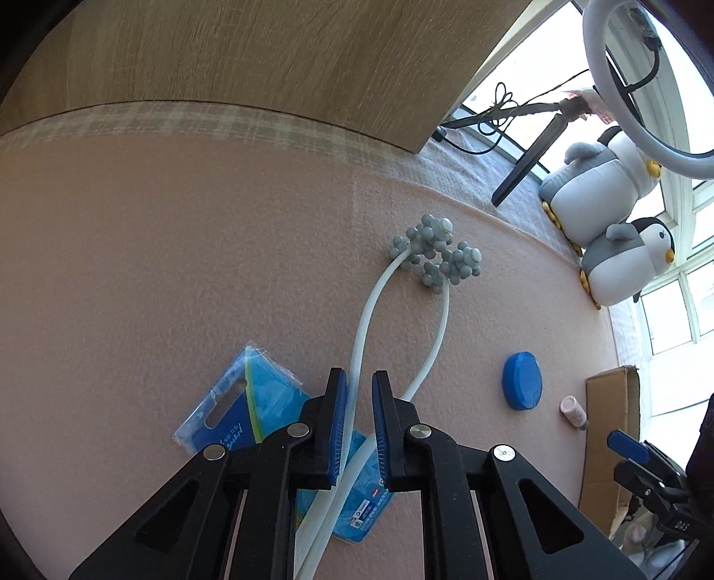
depth to the blue packet at [241, 411]: 0.108 m.
camera proximity the spot at [307, 474] vs the massager at [450, 266]: The spot at [307, 474].
lens-to-spot at [291, 146] distance: 0.180 m.
camera range to the spot at [474, 336]: 0.192 m.
the spot at [475, 470] camera range: 0.061 m.
the spot at [267, 75] or the spot at [537, 453] farther away: The spot at [537, 453].
